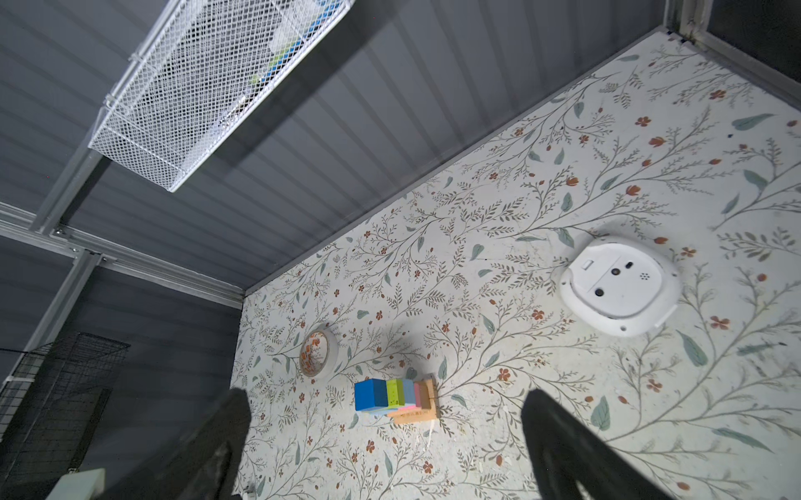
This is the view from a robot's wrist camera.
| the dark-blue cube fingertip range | 27.4 cm. |
